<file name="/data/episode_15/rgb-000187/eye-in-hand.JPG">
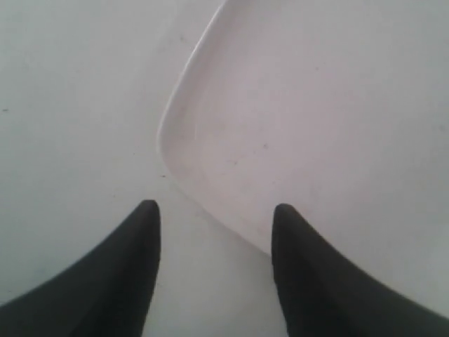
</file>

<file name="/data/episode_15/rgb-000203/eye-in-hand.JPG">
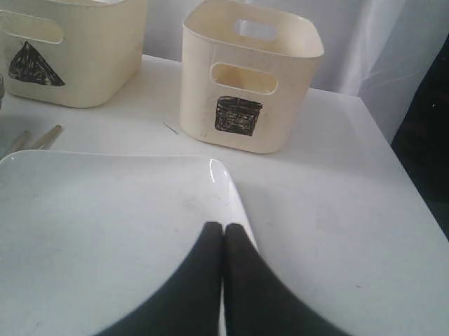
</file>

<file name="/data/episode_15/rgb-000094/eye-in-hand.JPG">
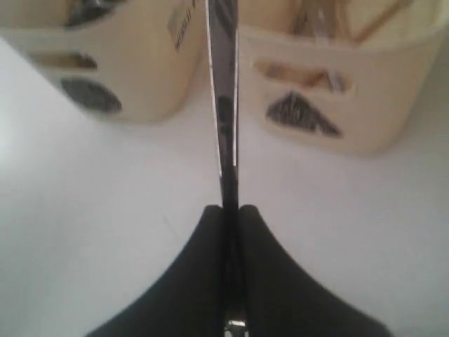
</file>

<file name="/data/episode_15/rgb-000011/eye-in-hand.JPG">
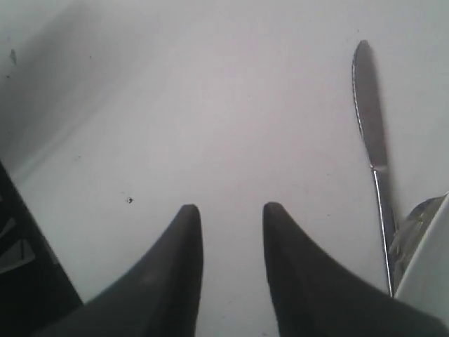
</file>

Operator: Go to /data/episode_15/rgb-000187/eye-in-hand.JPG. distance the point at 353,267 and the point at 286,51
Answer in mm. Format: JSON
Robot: {"estimate_mm": 186}
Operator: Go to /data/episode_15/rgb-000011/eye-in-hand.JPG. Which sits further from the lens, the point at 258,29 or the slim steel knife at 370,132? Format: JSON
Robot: {"estimate": "point at 258,29"}
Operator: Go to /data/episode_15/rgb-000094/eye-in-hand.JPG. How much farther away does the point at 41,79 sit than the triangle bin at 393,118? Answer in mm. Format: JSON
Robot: {"estimate_mm": 236}
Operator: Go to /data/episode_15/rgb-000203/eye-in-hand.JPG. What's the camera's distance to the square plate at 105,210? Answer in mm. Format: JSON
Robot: {"estimate_mm": 341}
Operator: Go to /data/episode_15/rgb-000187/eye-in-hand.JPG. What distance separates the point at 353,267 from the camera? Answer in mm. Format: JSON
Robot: {"estimate_mm": 78}
